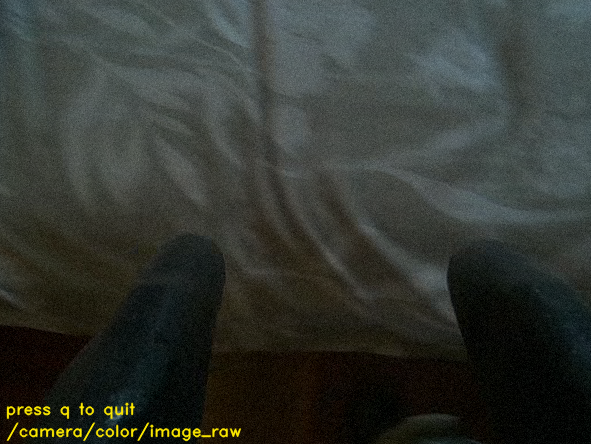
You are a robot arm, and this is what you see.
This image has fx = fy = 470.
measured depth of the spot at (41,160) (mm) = 273
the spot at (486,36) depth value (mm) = 277
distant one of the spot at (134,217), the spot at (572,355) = spot at (134,217)
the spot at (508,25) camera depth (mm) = 277
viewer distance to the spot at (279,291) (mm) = 279
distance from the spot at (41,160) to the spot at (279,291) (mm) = 161
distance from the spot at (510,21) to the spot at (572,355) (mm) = 276
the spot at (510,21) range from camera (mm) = 278
